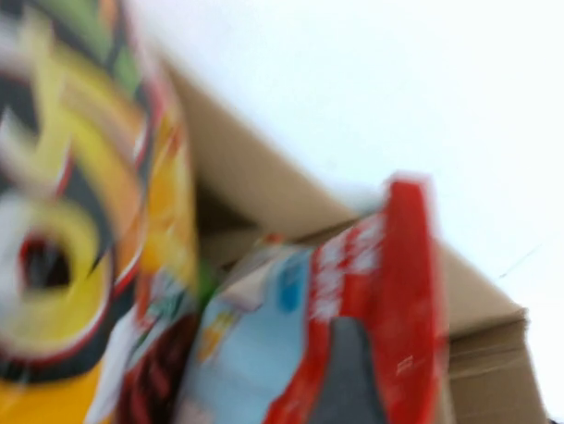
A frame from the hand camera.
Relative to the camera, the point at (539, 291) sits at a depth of fifty-six centimetres.
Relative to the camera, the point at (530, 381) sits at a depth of forty-five centimetres.
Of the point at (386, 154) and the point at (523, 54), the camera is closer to the point at (523, 54).
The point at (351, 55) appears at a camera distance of thirty-five centimetres.
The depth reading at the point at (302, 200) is thirty-six centimetres.
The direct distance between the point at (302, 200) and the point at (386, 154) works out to nine centimetres.
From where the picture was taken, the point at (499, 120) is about forty centimetres away.
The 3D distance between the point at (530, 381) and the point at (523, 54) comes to twenty-six centimetres.
